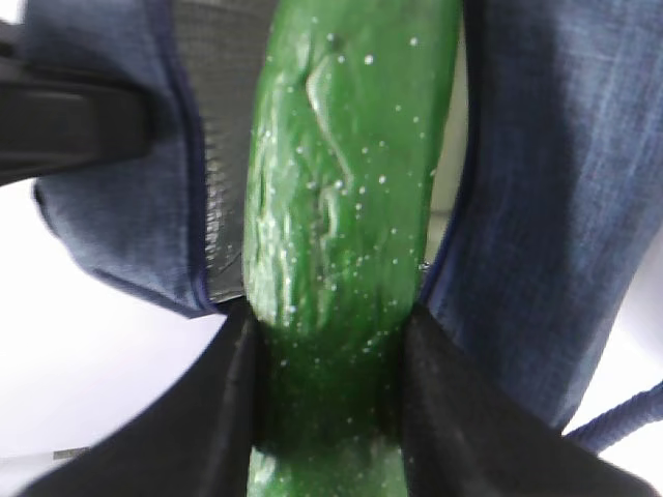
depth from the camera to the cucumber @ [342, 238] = 3in
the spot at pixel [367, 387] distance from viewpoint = 4in
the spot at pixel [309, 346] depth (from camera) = 4in
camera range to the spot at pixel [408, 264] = 4in
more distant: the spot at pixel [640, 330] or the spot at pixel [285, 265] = the spot at pixel [640, 330]
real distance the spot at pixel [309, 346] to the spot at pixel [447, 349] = 1in
